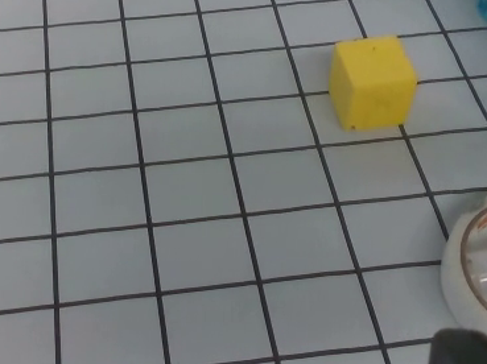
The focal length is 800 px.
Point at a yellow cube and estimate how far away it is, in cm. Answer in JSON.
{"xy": [372, 74], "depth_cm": 45.2}
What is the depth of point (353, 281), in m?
0.407
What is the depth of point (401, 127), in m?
0.477
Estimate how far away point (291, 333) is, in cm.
38.9
